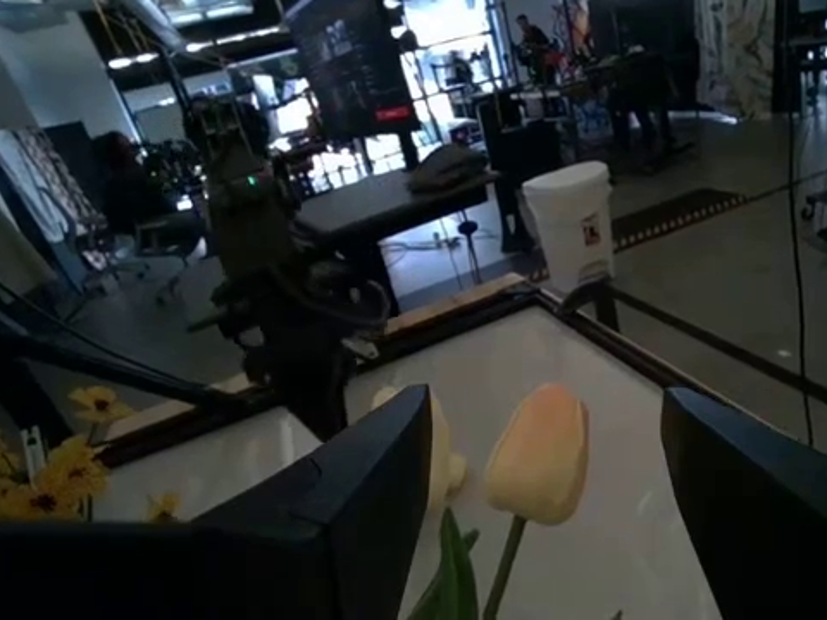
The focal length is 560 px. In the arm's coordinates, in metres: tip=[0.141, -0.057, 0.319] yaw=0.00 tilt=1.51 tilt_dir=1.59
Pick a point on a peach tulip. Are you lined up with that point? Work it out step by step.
Peach tulip: at (541, 450)
Where the gripper would land if lowered vertically: below the picture
Gap right in the picture ≈ -0.010 m
Gap up in the picture ≈ 0.058 m
Picture right, in the arm's axes = (cos(yaw), sin(yaw)) = (cos(0.00), sin(0.00)) = (1.000, 0.000)
Picture up, in the arm's axes = (-sin(yaw), cos(yaw)) = (0.000, 1.000)
Move = gap right × picture right + gap up × picture up = -0.010 × (1.000, 0.000) + 0.058 × (0.000, 1.000) = (-0.010, 0.058) m
Goal = tip + move = (0.141, -0.057) + (-0.010, 0.058) = (0.131, 0.001) m
Length of the move = √((-0.010)² + 0.058²) = 0.059 m
Lined up (within 0.02 m)? 0.059 ≥ 0.02, so no
